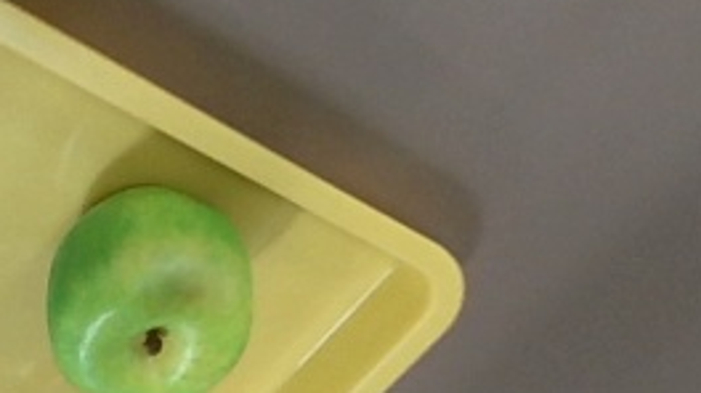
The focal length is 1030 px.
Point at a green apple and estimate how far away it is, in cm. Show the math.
Pixel: (150, 288)
Edges: (49, 297), (250, 297)
Size in pixels = 250 - 49 = 201 px
Physical size ~ 7.2 cm
Depth = focal length * physical size / size in pixels = 1030 * 7.2 / 201 = 36.9 cm
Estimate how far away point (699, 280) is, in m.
0.507
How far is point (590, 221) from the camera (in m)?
0.472
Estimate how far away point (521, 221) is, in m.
0.463
